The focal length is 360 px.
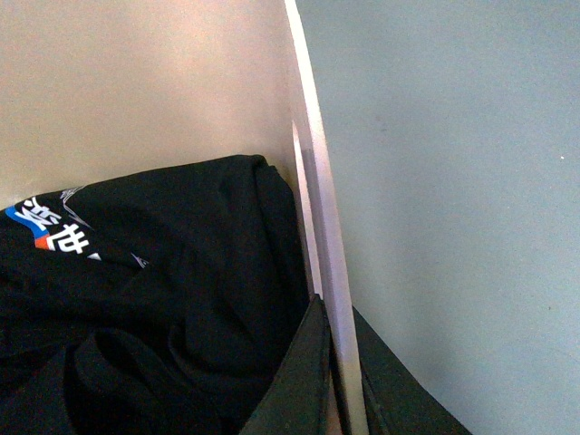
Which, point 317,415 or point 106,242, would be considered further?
point 106,242

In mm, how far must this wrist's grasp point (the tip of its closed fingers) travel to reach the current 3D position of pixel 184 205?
162

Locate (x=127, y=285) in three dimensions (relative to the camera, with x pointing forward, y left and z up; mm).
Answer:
(240, 109, -43)

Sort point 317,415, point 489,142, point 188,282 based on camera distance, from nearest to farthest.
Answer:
point 317,415 → point 188,282 → point 489,142

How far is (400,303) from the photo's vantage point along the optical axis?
321 mm

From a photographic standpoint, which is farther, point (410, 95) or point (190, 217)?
point (410, 95)

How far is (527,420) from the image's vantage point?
281 mm

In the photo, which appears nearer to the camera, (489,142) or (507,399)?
(507,399)

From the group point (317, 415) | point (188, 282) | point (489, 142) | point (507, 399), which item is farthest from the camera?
point (489, 142)

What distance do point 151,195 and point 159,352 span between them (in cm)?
10.2

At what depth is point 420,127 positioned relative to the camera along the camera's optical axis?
37.2 centimetres

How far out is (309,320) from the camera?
0.276 ft

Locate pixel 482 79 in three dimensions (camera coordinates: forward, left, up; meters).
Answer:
(0.384, -0.206, 0.153)

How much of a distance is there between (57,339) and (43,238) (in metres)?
0.075

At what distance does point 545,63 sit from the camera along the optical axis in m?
0.385

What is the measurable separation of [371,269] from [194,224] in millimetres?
174

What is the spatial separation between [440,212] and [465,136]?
0.088 meters

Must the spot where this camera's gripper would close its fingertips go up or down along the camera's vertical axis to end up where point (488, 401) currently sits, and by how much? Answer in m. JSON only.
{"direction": "down", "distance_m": 0.122}

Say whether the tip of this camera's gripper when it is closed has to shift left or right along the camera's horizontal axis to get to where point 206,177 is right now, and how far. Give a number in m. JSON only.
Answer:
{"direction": "left", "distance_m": 0.063}

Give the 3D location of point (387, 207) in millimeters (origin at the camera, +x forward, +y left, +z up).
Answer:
(350, -94, 14)

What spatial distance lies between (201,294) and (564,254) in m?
0.314

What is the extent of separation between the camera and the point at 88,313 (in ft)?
0.795

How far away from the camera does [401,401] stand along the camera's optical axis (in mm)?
64

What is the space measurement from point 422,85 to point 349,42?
9.7 cm

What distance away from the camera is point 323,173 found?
77mm

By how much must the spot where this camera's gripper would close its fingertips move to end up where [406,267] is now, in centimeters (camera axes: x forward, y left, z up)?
(23.1, -9.9, -2.0)

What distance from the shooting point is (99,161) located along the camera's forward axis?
25.9 cm
